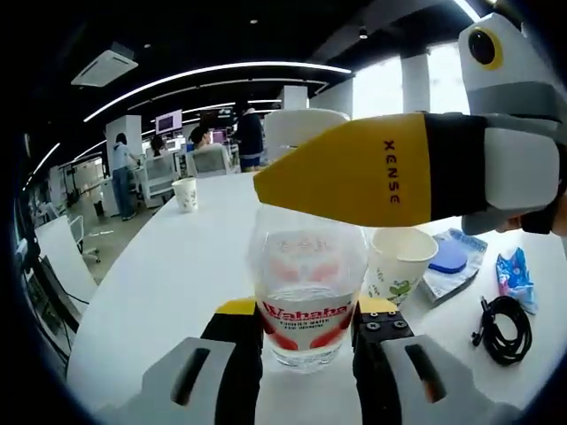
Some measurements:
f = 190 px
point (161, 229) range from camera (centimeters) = 35.2
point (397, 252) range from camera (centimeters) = 18.5
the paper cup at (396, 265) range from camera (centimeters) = 14.8
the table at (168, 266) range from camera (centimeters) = 24.1
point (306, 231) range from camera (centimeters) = 8.4
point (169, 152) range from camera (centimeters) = 200.2
